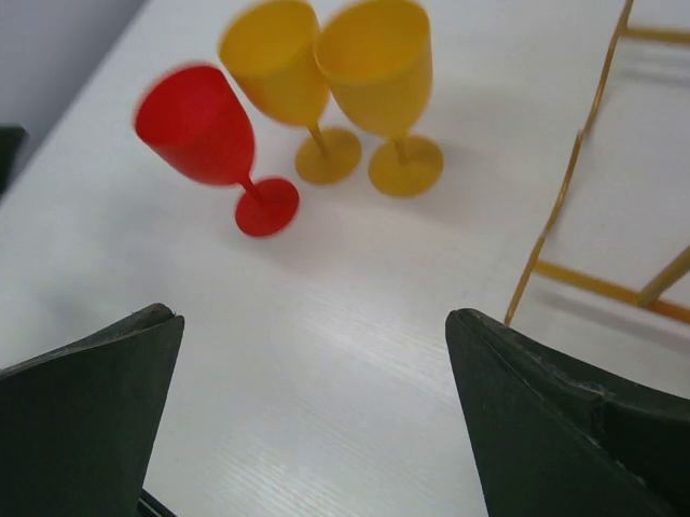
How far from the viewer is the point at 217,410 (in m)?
0.43

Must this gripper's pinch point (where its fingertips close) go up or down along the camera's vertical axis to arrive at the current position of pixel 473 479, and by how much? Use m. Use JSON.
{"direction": "down", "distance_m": 0.149}

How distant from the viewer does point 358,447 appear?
38.3 centimetres

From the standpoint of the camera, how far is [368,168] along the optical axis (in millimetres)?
483

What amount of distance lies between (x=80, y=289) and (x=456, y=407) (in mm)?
432

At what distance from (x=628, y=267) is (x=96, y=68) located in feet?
2.62

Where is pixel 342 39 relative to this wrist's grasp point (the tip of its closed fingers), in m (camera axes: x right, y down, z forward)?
(0.008, -0.184, 0.201)

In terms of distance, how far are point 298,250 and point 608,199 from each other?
11.14 inches

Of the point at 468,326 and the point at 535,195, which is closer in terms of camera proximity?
the point at 468,326

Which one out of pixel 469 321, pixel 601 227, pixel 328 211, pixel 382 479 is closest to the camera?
pixel 469 321

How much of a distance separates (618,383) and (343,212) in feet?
1.30

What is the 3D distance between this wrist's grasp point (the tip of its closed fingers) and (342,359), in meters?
0.28

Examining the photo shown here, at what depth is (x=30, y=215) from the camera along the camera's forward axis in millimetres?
596

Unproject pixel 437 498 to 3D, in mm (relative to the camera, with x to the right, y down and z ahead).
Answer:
(69, 182, 355)

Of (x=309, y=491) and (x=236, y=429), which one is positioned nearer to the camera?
(x=309, y=491)

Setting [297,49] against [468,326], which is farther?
[297,49]

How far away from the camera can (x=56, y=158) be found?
0.63 m

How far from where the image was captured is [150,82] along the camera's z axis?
0.64 meters

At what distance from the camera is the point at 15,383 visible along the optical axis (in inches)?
3.04

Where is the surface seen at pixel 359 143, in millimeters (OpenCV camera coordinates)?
(15, -123, 499)

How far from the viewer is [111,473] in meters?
0.10

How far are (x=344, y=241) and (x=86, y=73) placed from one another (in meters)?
0.57

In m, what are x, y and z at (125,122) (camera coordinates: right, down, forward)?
(-0.300, -0.187, 0.617)

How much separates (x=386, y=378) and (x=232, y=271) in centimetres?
19.4

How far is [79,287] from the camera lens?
0.53 m

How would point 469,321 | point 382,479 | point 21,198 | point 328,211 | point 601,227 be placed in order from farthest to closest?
point 21,198 > point 328,211 > point 601,227 > point 382,479 > point 469,321

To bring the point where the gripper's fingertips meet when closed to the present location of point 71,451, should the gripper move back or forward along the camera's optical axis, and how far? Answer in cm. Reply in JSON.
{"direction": "back", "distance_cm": 6.7}
